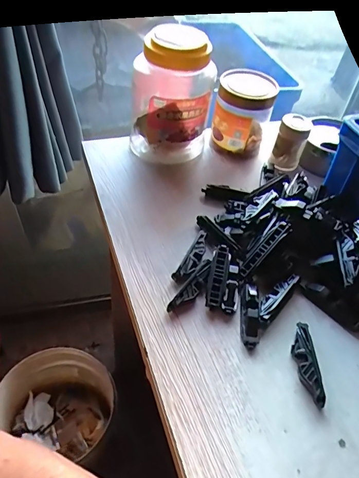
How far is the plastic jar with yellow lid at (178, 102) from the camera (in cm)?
55.3
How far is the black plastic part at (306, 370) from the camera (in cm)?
36.9
